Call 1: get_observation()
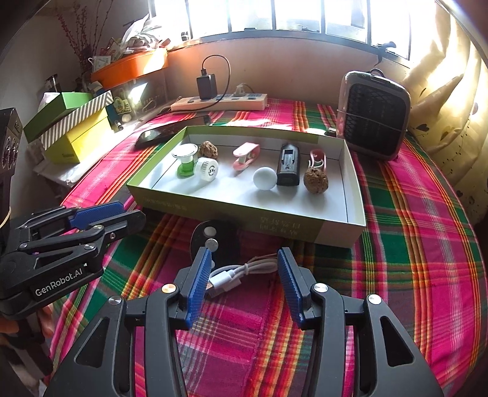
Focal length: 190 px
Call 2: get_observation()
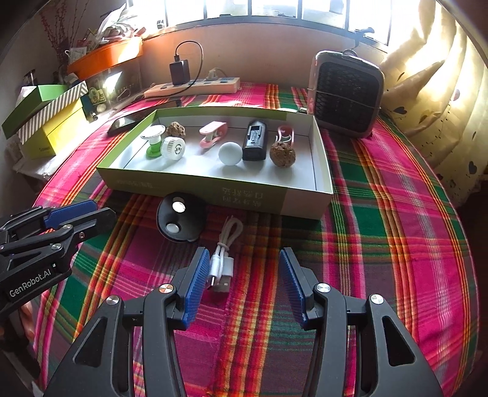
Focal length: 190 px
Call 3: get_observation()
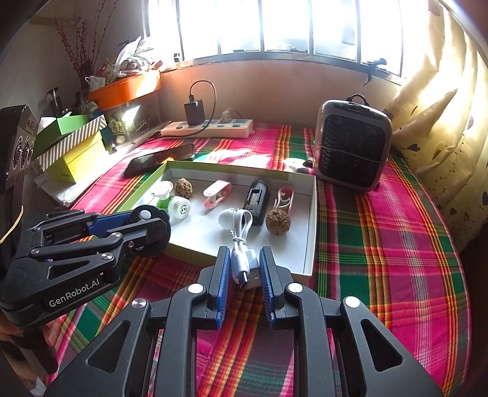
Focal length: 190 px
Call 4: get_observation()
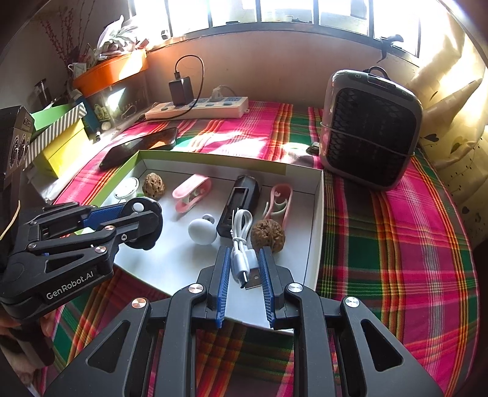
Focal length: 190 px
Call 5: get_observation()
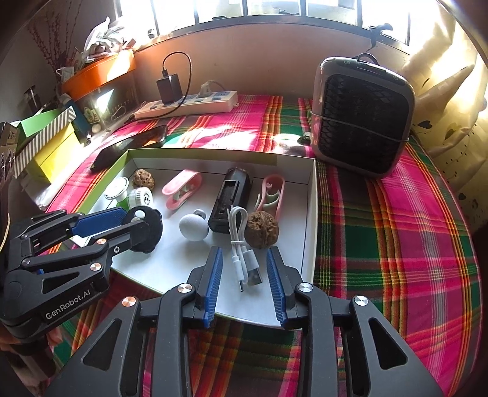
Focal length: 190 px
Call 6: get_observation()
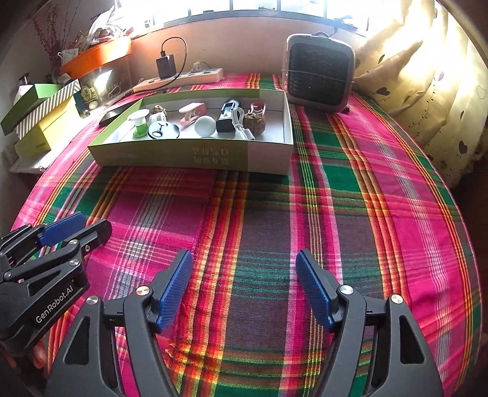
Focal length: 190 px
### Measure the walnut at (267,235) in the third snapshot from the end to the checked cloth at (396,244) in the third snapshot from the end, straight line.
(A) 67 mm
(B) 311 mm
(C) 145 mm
(C)

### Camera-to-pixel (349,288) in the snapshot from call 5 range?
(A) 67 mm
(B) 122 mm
(B)

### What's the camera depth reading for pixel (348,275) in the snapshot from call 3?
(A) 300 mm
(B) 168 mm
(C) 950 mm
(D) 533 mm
(B)

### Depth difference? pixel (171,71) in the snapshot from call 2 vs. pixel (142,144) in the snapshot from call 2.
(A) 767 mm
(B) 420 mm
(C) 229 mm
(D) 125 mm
(D)

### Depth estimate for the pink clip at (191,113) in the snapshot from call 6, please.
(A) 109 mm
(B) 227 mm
(B)

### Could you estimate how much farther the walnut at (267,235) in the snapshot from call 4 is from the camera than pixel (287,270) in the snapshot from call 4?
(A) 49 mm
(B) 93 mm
(A)

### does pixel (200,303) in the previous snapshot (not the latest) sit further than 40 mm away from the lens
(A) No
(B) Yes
(B)

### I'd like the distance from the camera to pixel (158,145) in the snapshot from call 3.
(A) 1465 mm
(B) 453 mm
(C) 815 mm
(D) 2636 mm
(B)

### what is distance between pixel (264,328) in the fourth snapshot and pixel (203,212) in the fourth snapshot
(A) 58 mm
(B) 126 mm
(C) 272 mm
(B)

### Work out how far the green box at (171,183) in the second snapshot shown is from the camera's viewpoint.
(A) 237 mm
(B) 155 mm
(B)

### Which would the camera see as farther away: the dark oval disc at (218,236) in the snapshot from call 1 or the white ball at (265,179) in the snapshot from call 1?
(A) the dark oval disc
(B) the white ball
(B)

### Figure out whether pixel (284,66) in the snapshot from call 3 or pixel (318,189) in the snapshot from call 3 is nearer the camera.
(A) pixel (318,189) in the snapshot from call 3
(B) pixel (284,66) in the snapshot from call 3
(A)

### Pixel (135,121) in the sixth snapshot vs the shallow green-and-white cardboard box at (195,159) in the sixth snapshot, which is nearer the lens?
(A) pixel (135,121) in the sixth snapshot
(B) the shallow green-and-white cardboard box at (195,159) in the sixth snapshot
(B)

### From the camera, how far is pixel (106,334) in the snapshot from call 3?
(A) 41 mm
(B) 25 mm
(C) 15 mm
(A)

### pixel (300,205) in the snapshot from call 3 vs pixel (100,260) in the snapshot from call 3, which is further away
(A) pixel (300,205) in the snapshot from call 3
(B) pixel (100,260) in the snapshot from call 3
(A)

